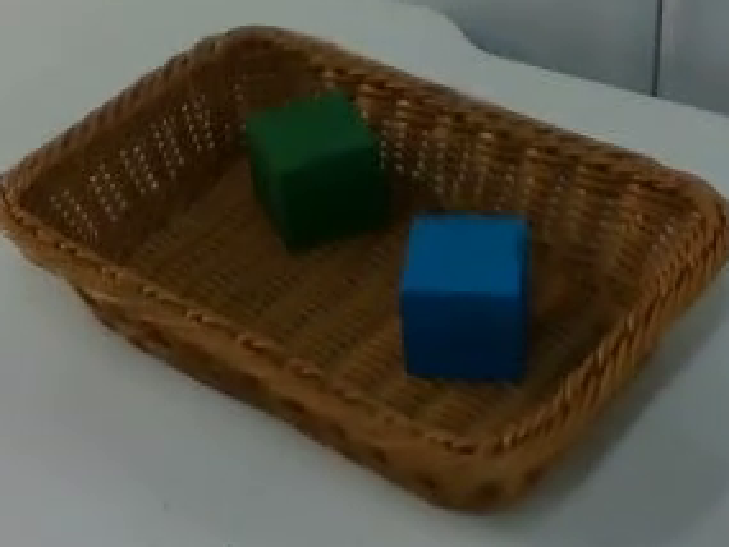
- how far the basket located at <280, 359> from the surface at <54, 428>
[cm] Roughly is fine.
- 13cm
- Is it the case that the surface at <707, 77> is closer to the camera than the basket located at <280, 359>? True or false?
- false
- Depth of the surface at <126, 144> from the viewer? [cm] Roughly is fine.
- 74cm
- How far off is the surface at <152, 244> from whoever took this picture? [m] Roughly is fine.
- 0.75m
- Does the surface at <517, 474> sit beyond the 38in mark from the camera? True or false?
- false
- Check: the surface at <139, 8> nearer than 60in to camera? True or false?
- true
